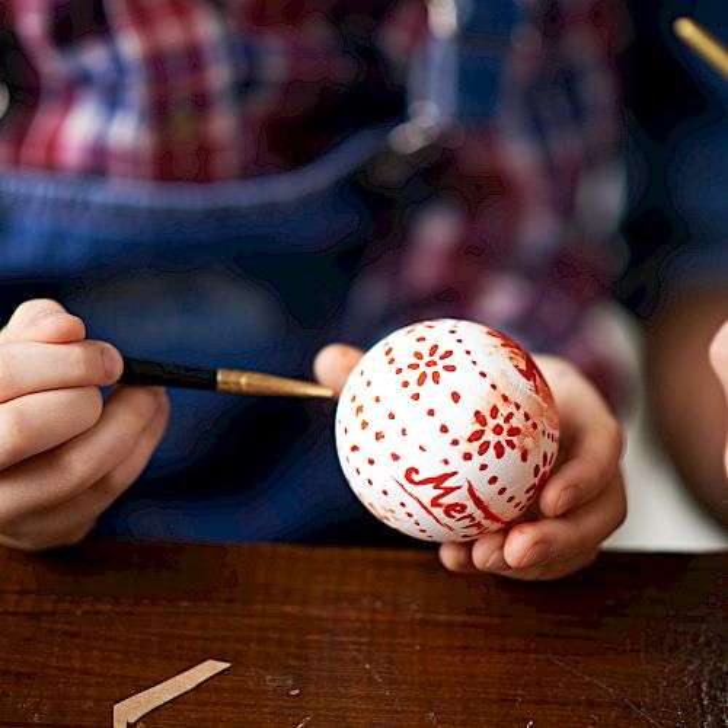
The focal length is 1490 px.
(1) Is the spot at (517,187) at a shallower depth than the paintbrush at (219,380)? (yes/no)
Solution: no
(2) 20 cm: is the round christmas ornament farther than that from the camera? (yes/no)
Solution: yes
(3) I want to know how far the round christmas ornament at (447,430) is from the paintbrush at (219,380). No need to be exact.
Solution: 10 cm
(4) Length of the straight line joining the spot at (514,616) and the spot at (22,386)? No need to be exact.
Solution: 20 cm
